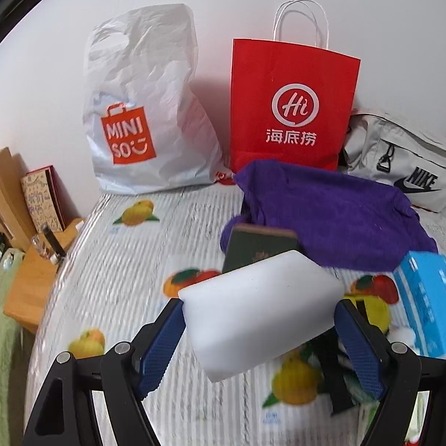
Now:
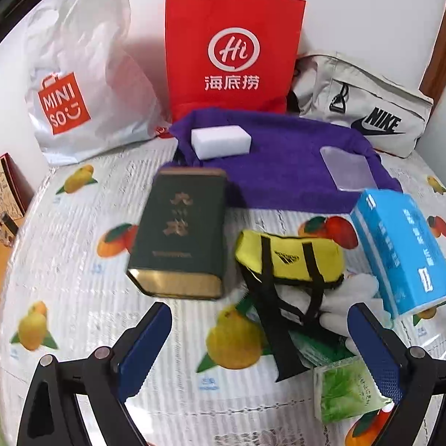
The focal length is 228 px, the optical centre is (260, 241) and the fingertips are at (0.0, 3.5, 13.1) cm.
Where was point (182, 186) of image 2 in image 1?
[259, 244]
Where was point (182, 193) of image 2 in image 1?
[263, 252]
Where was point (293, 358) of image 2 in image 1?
[344, 397]
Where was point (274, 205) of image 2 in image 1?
[330, 262]
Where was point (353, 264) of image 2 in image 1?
[394, 319]
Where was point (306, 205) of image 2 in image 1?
[356, 263]
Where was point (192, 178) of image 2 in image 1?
[268, 237]
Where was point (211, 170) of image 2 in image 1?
[283, 231]
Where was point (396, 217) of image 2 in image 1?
[433, 277]
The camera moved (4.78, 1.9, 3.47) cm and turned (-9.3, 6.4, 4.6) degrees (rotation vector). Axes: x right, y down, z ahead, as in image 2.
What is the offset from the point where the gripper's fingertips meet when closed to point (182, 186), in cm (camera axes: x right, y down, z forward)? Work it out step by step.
Same point in image 1: (259, 244)
Lens distortion: too large to triangulate
Depth ≈ 20.5 cm
Right of the camera ≈ -7.5 cm
Down from the camera ≈ -5.4 cm
Offset = (right, down, depth) − fingertips = (-7.5, -5.4, 20.5) − (0.0, 3.5, 13.1) = (-7.5, -8.9, 7.4) cm
Between the fingers? no
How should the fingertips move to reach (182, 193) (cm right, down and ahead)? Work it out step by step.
Same point in image 1: (263, 252)
Lens distortion: too large to triangulate
Depth ≈ 20.0 cm
Right of the camera ≈ -7.2 cm
Down from the camera ≈ -4.5 cm
Offset = (right, down, depth) − fingertips = (-7.2, -4.5, 20.0) − (0.0, 3.5, 13.1) = (-7.2, -8.0, 6.9) cm
Between the fingers? no
